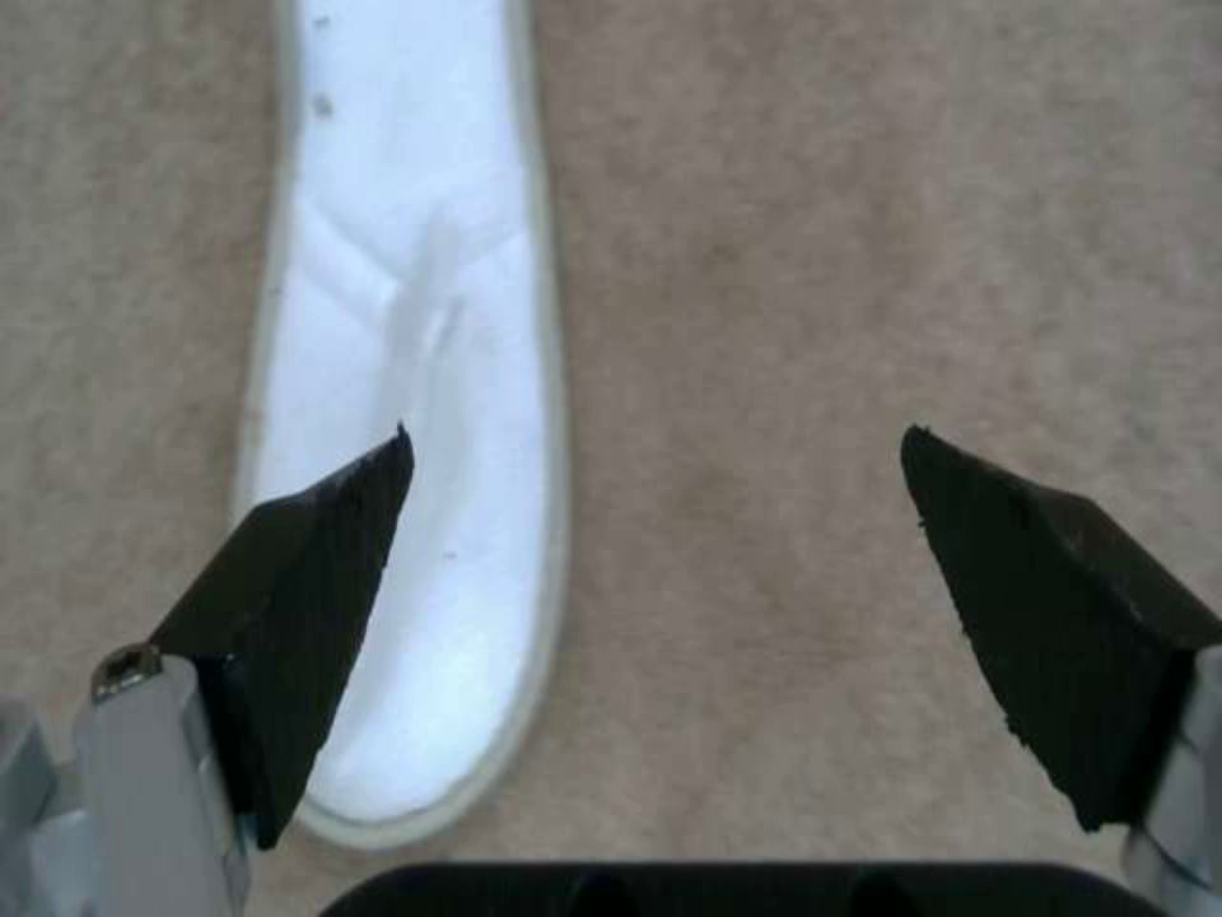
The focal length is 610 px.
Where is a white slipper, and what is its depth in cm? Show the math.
Position in the image: (409, 303)
Opposite edges: (245, 424), (564, 424)
Span in the image = 564 - 245 = 319 px
True span ≈ 11.0 cm
Depth = focal length · true span / span in the image = 610 · 11.0 / 319 = 21.0 cm
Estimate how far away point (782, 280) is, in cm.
24.4
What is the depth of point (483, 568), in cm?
20.6
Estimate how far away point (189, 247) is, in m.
0.21
